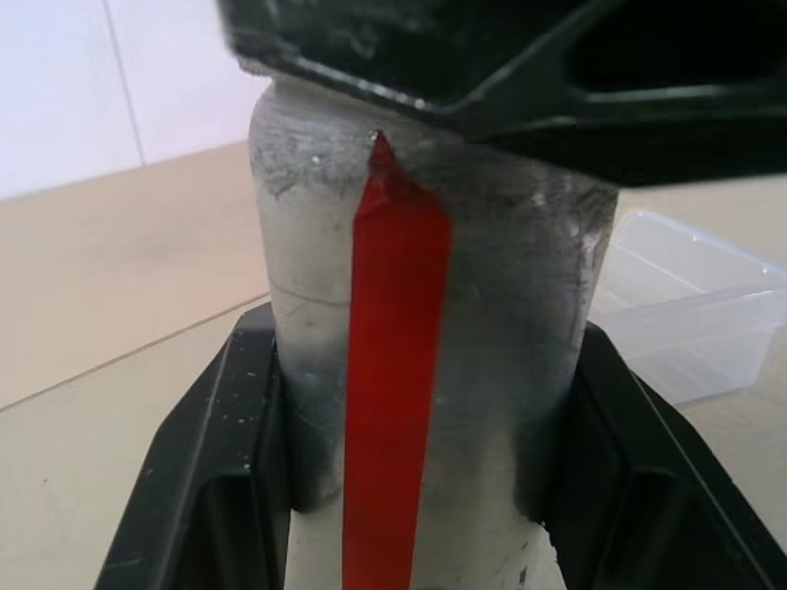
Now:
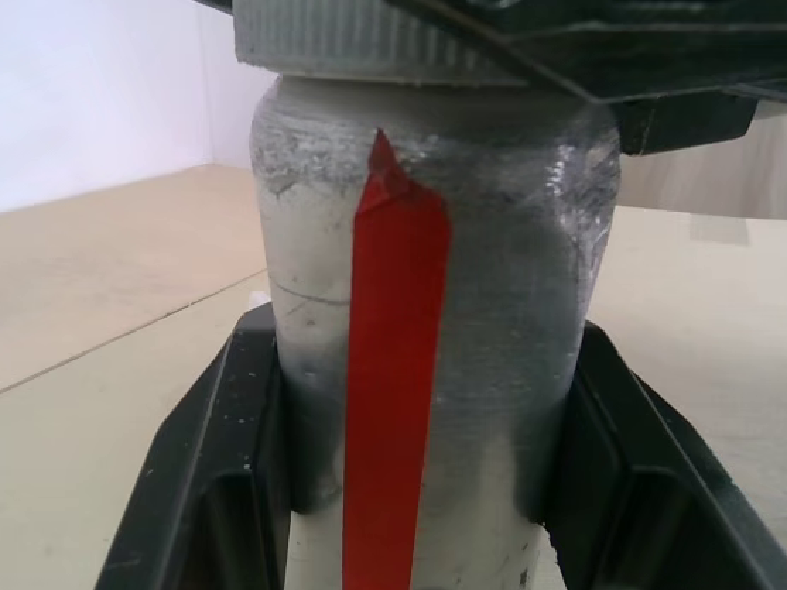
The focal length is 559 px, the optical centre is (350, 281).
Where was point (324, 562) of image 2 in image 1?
moved
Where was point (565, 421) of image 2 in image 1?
on the gripper
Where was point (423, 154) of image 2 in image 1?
moved
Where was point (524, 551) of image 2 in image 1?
on the gripper
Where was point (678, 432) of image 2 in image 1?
on the gripper
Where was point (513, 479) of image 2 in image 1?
on the gripper
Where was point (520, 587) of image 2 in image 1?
on the gripper
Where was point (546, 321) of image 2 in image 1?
on the gripper
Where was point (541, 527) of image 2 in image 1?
on the gripper
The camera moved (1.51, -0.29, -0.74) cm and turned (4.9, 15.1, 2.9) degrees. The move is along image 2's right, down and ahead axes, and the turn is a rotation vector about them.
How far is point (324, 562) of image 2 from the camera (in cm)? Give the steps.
Same point in image 1: it moved, so can't triangulate
Depth by eye ≈ 7.8 cm
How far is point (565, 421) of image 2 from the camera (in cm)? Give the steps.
Same point in image 1: it moves with the camera, so can't triangulate
Depth by eye ≈ 7.1 cm
